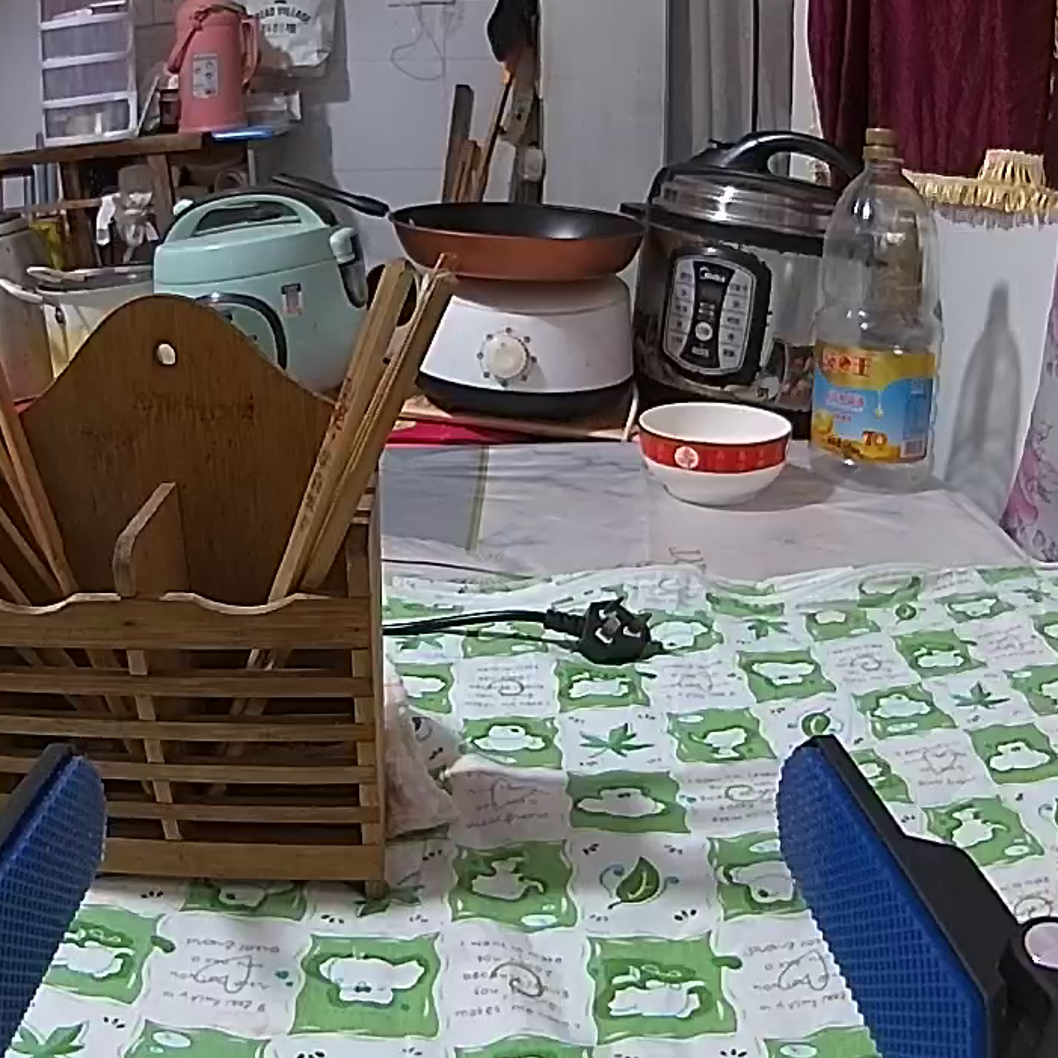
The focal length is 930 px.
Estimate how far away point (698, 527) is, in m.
0.643
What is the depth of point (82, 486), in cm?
31.4
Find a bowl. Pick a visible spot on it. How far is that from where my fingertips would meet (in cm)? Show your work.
Where the fingertips would meet: pixel (449, 755), depth ≈ 12.9 cm
Bowl: pixel (705, 450), depth ≈ 65.9 cm
Forward = object depth − fingertip depth = 65.9 − 12.9 = 53.0 cm
Right of the fingertips ≈ 19.1 cm
Down from the fingertips ≈ -7.2 cm
Total distance = √(forward² + right² + down²) = √(53.0² + 19.1² + (-7.2)²) = 56.8 cm
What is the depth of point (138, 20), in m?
2.036
